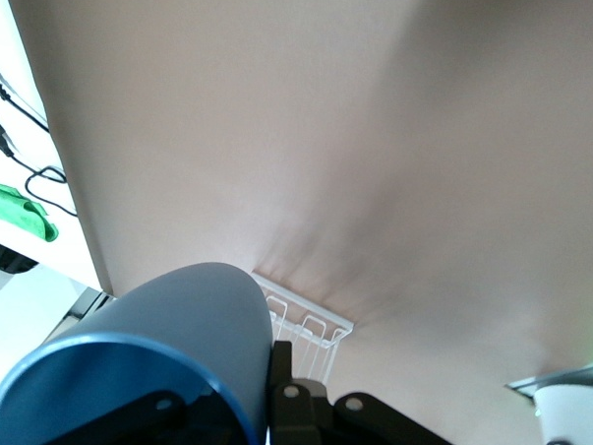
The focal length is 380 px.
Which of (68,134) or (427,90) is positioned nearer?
(427,90)

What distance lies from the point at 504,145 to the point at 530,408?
0.647 m

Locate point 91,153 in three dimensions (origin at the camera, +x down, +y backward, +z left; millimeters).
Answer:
(-114, -625, 337)

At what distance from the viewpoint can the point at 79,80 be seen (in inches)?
20.05

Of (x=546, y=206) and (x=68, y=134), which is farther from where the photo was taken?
(x=68, y=134)

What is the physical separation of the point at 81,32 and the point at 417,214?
0.460 meters

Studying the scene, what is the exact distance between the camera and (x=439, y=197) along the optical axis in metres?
0.444

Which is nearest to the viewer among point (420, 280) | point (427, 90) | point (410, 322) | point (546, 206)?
point (427, 90)

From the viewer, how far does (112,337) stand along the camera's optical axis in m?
0.101

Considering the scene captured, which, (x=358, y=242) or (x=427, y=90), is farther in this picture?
(x=358, y=242)

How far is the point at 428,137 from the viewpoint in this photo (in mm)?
393

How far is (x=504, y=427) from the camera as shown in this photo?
873mm

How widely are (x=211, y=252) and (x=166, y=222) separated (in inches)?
3.99

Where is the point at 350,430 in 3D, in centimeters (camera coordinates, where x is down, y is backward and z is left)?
(5.7, -10.4, -1.5)

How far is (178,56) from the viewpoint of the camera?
16.73 inches

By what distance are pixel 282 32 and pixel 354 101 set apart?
97mm

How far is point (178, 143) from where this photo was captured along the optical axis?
533 millimetres

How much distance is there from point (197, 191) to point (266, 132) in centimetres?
19.3

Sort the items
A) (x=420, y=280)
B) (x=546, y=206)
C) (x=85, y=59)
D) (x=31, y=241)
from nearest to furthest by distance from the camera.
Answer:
(x=546, y=206), (x=85, y=59), (x=420, y=280), (x=31, y=241)

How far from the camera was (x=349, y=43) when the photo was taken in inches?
13.77

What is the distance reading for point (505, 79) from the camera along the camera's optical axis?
0.325 m

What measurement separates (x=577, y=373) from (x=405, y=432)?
69.2 centimetres

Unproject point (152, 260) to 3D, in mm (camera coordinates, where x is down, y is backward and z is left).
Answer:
(86, -857, 324)
